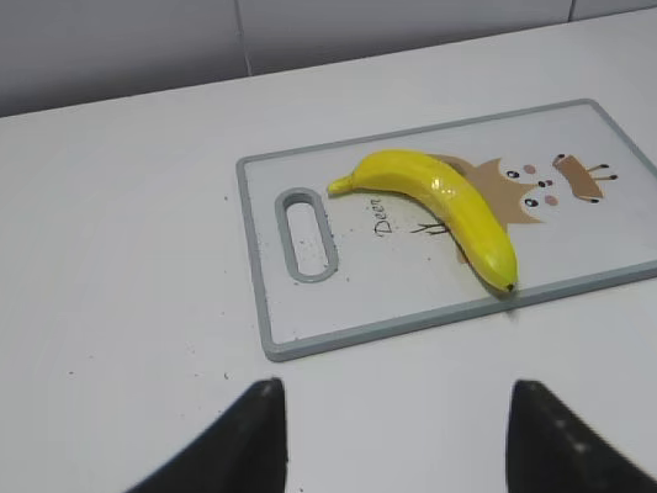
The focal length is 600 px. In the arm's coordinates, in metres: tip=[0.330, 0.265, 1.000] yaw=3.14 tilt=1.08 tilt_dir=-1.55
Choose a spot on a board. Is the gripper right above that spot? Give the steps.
Board: at (567, 276)
Where the gripper would land: below the image
Gap right in the image ≈ 0.125 m
Gap up in the image ≈ 0.230 m
Image right, in the arm's axes = (cos(yaw), sin(yaw)) = (cos(3.14), sin(3.14)) = (-1.000, 0.002)
Image up, in the arm's axes = (-sin(yaw), cos(yaw)) = (-0.002, -1.000)
Move = gap right · image right + gap up · image up = 0.125 · (-1.000, 0.002) + 0.230 · (-0.002, -1.000) = (-0.125, -0.230) m
Goal = tip + move = (0.330, 0.265) + (-0.125, -0.230) = (0.205, 0.035) m
Distance to move = √((-0.125)² + (-0.230)²) = 0.262 m
Lined up (within 0.02 m)? 0.262 ≥ 0.02, so no
